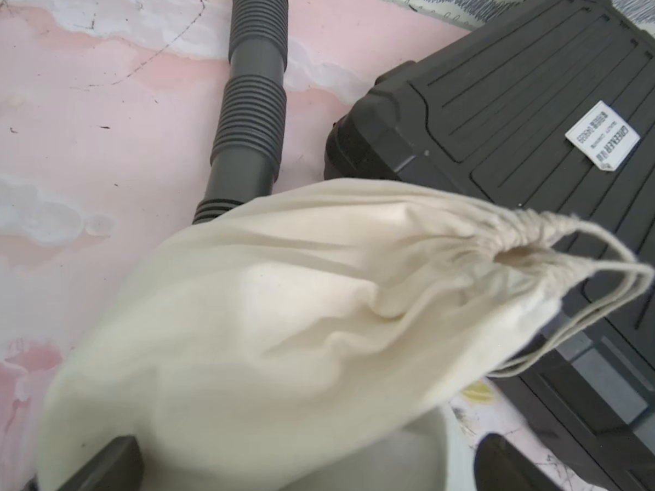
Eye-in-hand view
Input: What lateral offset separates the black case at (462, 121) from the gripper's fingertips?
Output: Looks like 10.0 cm to the right.
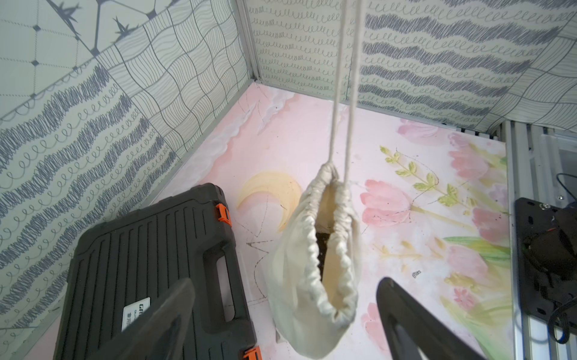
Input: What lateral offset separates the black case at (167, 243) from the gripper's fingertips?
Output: Looks like 20.7 cm to the left.
